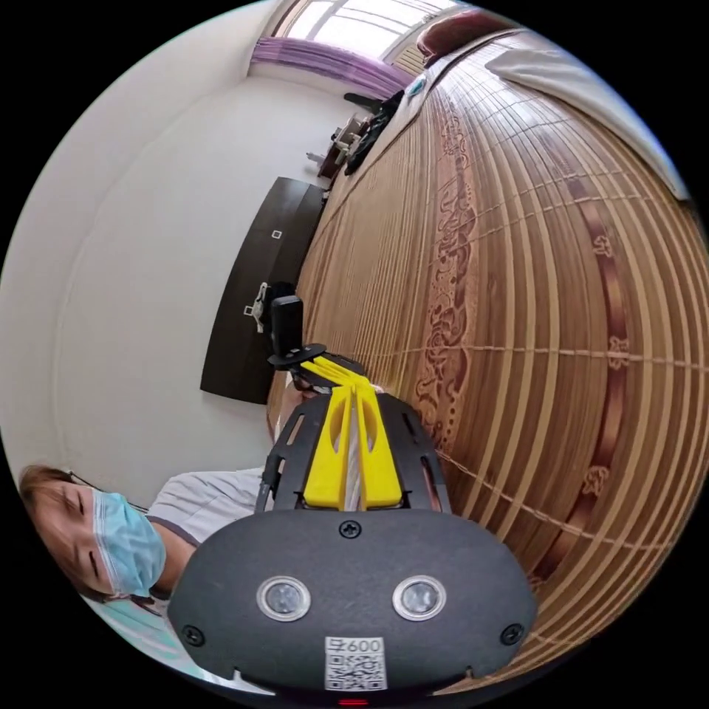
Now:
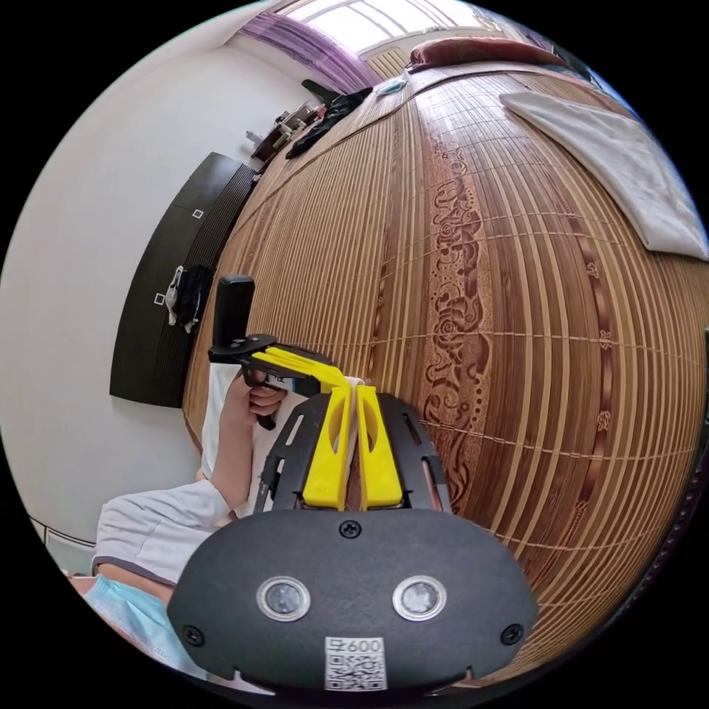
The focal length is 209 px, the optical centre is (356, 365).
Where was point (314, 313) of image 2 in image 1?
[360, 325]
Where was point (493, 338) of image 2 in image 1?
[473, 353]
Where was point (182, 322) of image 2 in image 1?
[268, 331]
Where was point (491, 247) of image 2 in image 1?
[482, 247]
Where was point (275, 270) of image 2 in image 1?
[336, 285]
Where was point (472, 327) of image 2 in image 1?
[456, 341]
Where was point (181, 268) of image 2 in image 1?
[265, 284]
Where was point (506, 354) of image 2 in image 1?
[482, 371]
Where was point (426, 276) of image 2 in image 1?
[427, 288]
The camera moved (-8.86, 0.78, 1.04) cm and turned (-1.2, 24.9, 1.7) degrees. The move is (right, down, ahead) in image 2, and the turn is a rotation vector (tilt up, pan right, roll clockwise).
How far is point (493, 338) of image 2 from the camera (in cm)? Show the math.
In image 1: (473, 353)
Lens distortion: too large to triangulate
Depth ≈ 14.0 cm
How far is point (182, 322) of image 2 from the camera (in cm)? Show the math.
In image 1: (268, 331)
Lens distortion: too large to triangulate
Depth ≈ 102.2 cm
